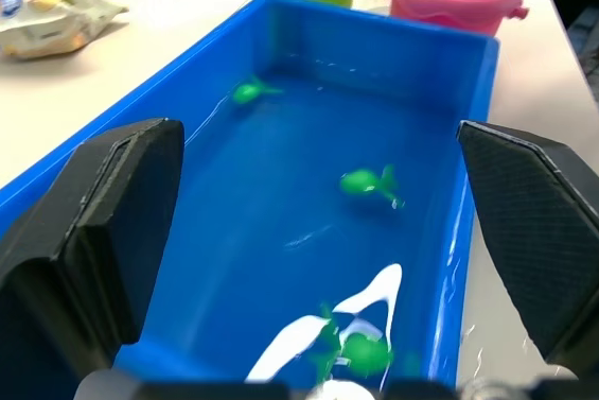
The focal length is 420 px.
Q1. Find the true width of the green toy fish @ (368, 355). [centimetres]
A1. 2.1 cm.

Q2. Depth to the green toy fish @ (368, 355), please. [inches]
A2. 7.3 in.

